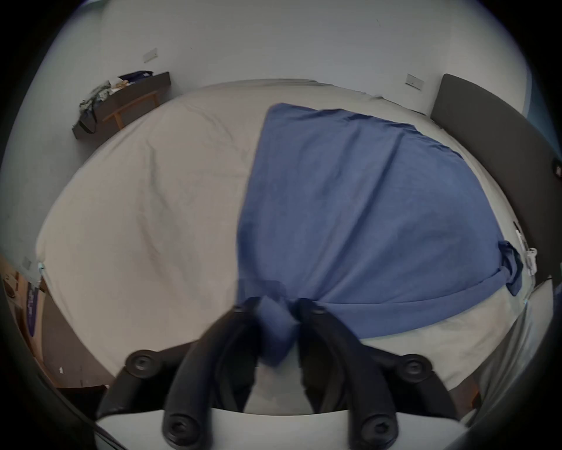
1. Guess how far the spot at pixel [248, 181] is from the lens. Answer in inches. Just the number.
7.7
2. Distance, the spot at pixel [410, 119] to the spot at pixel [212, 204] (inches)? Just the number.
38.1
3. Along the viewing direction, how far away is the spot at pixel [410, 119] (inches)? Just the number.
21.8
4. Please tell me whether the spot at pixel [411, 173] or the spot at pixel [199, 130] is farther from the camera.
spot at pixel [199, 130]
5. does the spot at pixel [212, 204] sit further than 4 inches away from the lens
Yes.
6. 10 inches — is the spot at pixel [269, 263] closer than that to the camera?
Yes.
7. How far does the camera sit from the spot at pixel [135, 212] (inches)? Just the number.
6.4
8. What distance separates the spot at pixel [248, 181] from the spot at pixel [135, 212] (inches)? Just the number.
6.2
